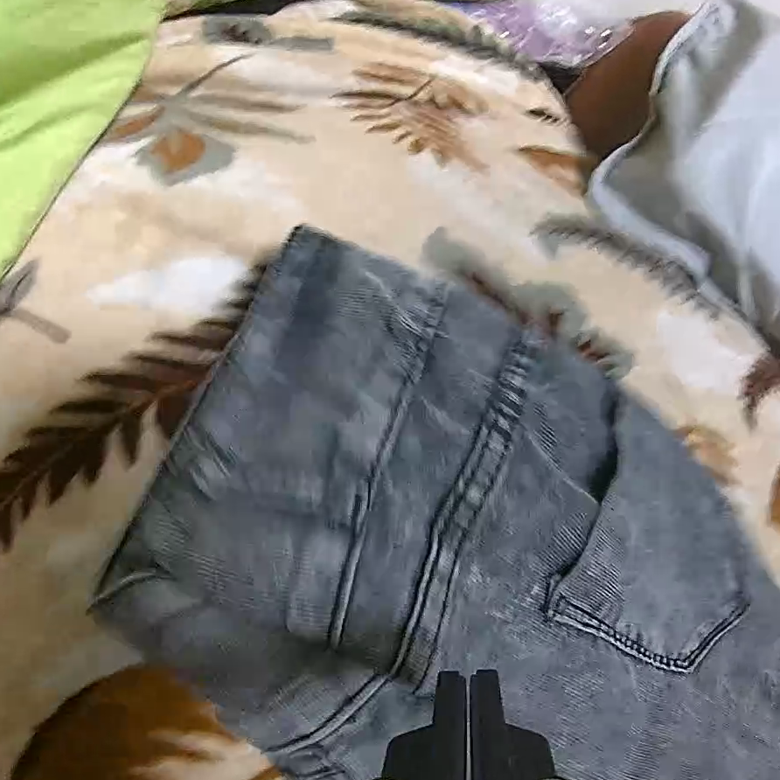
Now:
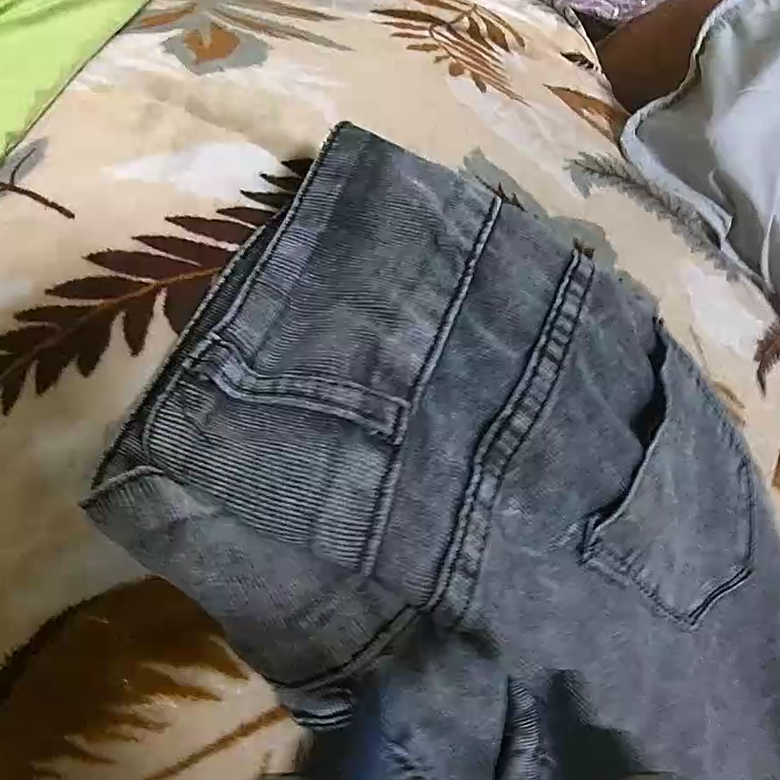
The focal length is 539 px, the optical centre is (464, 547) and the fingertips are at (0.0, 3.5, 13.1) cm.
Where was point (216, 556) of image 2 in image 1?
[202, 642]
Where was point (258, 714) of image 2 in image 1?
[254, 773]
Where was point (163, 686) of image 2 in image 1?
[170, 750]
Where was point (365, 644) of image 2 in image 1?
[333, 713]
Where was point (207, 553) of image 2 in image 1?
[195, 640]
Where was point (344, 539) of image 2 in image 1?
[313, 619]
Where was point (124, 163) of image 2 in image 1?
[108, 283]
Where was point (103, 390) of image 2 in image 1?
[105, 499]
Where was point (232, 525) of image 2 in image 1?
[216, 613]
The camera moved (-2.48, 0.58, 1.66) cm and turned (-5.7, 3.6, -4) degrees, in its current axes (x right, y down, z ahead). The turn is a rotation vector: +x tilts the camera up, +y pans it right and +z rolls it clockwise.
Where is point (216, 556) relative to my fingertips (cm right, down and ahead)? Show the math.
In image 1: (202, 642)
Lens distortion: too large to triangulate
Estimated depth ≈ 11.5 cm
Right of the camera ≈ -5.7 cm
Down from the camera ≈ 0.2 cm
From the fingertips = (right, down, depth) - fingertips = (-5.7, 0.2, 11.5) - (0.0, 3.5, 13.1) = (-5.7, -3.3, -1.6) cm
If I closed now, would that point be between the fingertips? no
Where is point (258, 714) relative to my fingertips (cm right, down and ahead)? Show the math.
In image 1: (254, 773)
Lens distortion: too large to triangulate
Estimated depth ≈ 14.6 cm
Right of the camera ≈ -6.1 cm
Down from the camera ≈ 5.0 cm
From the fingertips = (right, down, depth) - fingertips = (-6.1, 5.0, 14.6) - (0.0, 3.5, 13.1) = (-6.1, 1.5, 1.5) cm
If I closed now, would that point be between the fingertips? no
